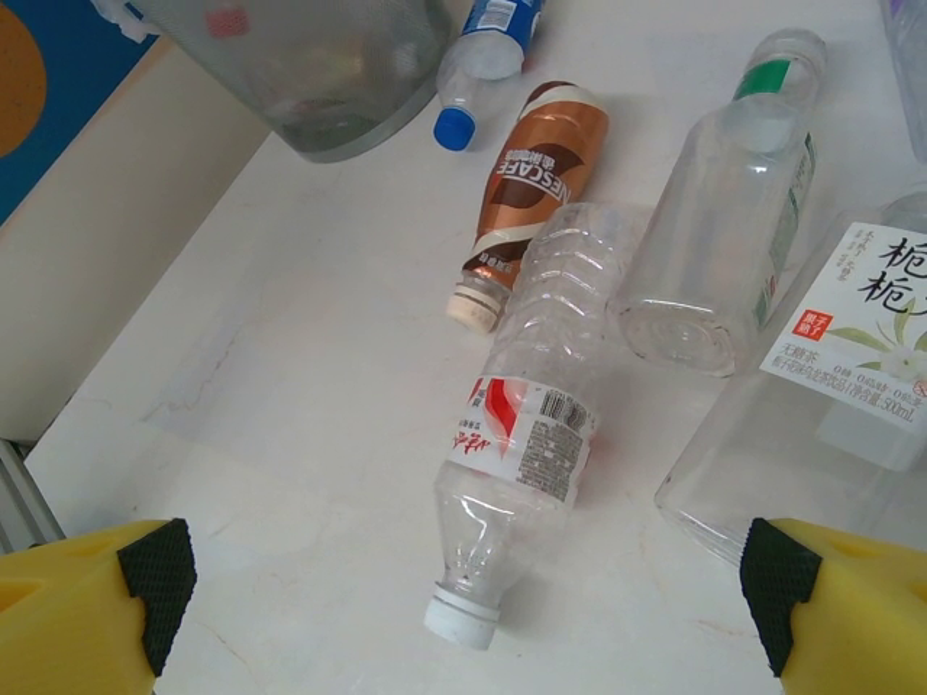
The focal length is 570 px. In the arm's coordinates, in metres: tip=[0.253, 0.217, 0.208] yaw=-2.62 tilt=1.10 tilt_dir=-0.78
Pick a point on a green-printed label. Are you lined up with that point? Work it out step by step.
Green-printed label: pixel (764, 78)
Going straight down, the gripper lands at: (675, 646)
Gap right in the image ≈ 0.104 m
Gap up in the image ≈ 0.264 m
Image right, in the arm's axes = (cos(yaw), sin(yaw)) = (cos(-2.62), sin(-2.62)) = (-0.867, -0.498)
Image up, in the arm's axes = (-sin(yaw), cos(yaw)) = (0.498, -0.867)
Move = gap right * image right + gap up * image up = 0.104 * (-0.867, -0.498) + 0.264 * (0.498, -0.867) = (0.041, -0.281) m
Target = tip + move = (0.253, 0.217) + (0.041, -0.281) = (0.294, -0.064) m
Distance to move = sqrt(0.041^2 + (-0.281)^2) = 0.284 m
Lined up (within 0.02 m)? 0.284 >= 0.02, so no
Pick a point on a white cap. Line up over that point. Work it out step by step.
White cap: pixel (455, 618)
Going straight down, the gripper lands at: (675, 646)
Gap right in the image ≈ -0.083 m
Gap up in the image ≈ 0.011 m
Image right, in the arm's axes = (cos(yaw), sin(yaw)) = (cos(-2.62), sin(-2.62)) = (-0.867, -0.498)
Image up, in the arm's axes = (-sin(yaw), cos(yaw)) = (0.498, -0.867)
Move = gap right * image right + gap up * image up = -0.083 * (-0.867, -0.498) + 0.011 * (0.498, -0.867) = (0.077, 0.032) m
Target = tip + move = (0.253, 0.217) + (0.077, 0.032) = (0.330, 0.249) m
Distance to move = sqrt(0.077^2 + 0.032^2) = 0.083 m
Lined up before the move (within 0.02 m)? 0.083 >= 0.02, so no
